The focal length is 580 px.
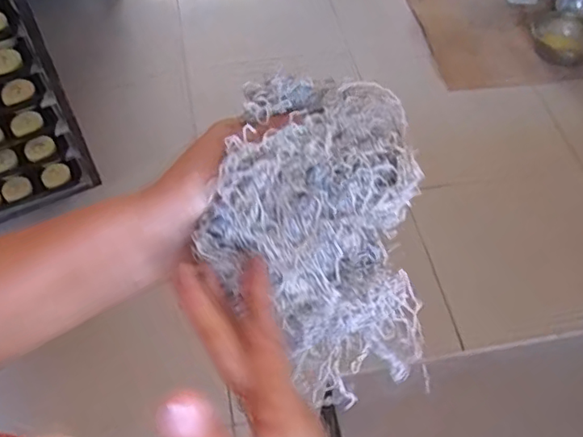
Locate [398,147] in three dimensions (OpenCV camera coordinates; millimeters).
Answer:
(67, -44, 361)

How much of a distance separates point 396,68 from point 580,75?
0.671 metres

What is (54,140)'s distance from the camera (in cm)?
143.3

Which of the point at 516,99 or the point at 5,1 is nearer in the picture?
the point at 5,1

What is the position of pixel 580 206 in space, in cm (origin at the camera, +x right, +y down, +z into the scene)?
(89.0, -3.6, 178.5)

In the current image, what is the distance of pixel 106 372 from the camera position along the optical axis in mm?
1390

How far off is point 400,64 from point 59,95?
4.331 feet

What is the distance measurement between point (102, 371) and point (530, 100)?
1687 millimetres

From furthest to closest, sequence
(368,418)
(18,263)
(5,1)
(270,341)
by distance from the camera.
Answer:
(5,1) → (368,418) → (18,263) → (270,341)

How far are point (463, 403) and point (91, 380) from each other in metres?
1.111

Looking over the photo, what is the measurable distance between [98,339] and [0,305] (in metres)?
1.132

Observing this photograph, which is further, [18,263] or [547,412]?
[547,412]

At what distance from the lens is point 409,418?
0.486m

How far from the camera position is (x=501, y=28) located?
2286mm

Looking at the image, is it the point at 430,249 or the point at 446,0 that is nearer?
the point at 430,249

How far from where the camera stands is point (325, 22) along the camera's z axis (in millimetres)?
2397

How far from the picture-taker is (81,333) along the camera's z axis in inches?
54.05

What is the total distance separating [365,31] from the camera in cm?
236.1

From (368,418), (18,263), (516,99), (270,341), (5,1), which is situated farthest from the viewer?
(516,99)

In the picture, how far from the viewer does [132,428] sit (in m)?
1.378

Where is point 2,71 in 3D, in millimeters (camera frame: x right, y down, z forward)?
(-620, -316, 1240)

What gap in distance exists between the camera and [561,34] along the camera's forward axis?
2.209 m

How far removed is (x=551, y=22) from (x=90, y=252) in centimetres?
236.7
